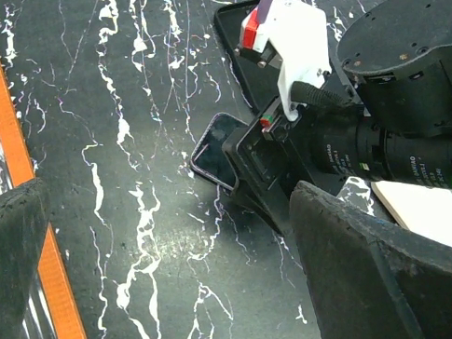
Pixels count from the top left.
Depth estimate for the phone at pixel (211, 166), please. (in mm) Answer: Roughly 406 millimetres
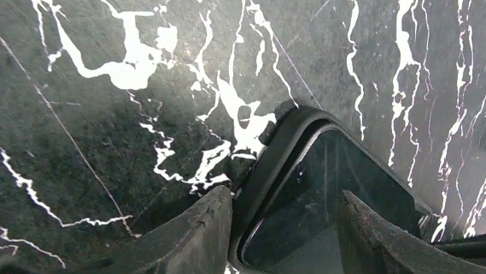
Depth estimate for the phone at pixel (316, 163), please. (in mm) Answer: Roughly 160 millimetres
